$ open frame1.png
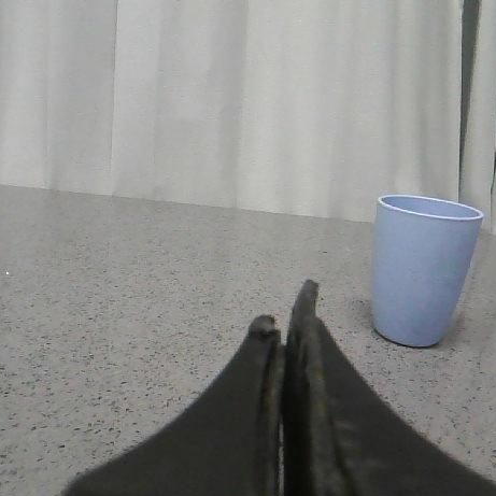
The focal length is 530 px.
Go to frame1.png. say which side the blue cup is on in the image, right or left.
right

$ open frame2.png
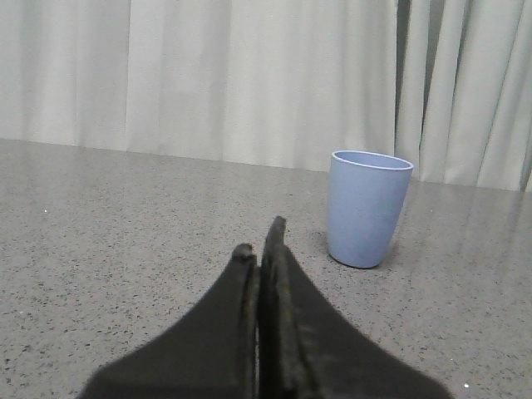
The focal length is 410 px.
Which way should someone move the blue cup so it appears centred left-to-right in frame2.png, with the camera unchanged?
left

